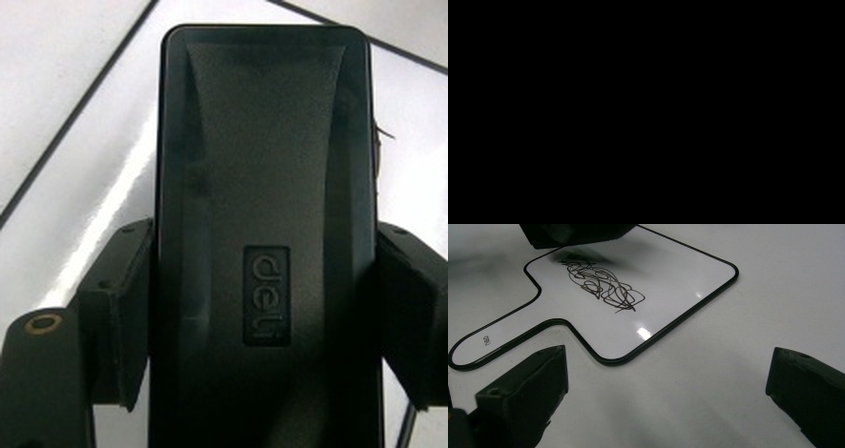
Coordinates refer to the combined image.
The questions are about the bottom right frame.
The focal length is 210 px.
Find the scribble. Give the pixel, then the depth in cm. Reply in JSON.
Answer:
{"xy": [600, 284], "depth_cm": 21.1}

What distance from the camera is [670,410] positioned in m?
0.13

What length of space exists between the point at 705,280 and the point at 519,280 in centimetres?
21.1

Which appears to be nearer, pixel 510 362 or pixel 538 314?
pixel 510 362

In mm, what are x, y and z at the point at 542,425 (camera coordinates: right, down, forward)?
(-35, 30, 70)

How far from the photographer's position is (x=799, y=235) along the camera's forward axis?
23.0 centimetres

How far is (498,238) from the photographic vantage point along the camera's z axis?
330 millimetres

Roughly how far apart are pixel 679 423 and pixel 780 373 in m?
0.07

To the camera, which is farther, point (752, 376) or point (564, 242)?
point (564, 242)

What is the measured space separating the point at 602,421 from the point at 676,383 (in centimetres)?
5.4

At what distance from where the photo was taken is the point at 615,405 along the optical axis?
13.5cm

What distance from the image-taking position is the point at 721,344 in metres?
0.15

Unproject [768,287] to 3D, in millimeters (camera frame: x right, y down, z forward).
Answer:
(109, -44, 186)

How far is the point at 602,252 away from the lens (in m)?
0.25

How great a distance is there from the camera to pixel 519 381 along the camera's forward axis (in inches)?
2.36

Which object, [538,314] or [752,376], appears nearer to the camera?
[752,376]

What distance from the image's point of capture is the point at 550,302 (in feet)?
0.67

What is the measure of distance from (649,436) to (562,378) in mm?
67
